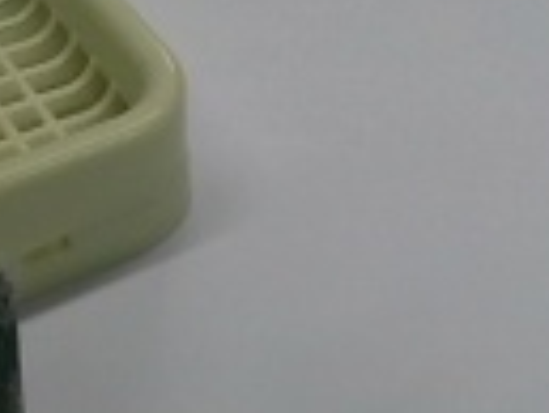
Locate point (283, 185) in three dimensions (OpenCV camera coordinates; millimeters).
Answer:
(2, -5, 215)

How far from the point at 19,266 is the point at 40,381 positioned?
23mm

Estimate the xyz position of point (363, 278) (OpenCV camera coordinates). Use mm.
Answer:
(19, 16, 198)

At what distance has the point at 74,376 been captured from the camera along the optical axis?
17.4 centimetres

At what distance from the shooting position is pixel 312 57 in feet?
0.82

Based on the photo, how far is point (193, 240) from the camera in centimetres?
20.0

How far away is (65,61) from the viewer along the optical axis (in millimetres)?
210

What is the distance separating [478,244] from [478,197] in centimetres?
1.5

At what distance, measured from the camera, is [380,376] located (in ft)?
0.59

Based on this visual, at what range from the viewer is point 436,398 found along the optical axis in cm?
17.9

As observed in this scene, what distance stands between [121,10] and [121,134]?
0.04 metres

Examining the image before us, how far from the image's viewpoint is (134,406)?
17.1 centimetres

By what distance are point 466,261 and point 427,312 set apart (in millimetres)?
18

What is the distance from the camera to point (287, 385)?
0.18 m

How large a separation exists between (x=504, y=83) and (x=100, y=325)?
128 millimetres

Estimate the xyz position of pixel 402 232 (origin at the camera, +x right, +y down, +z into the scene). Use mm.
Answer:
(28, 6, 208)

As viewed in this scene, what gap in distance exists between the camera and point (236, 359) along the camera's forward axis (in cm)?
18.1
